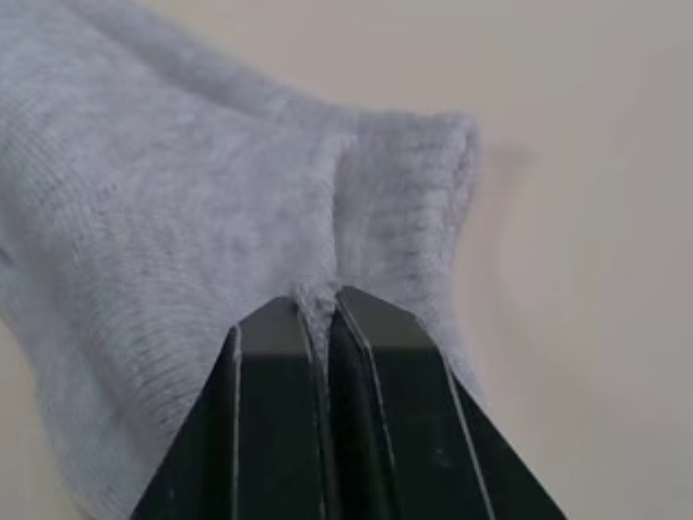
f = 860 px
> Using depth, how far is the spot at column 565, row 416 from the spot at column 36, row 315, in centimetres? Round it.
9 centimetres
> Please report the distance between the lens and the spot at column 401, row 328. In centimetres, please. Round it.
8 centimetres
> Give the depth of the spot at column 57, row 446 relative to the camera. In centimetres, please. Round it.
13 centimetres
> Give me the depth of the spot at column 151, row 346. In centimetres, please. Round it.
11 centimetres
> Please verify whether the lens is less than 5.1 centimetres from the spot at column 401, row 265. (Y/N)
N
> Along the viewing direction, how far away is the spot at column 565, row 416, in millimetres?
120 millimetres
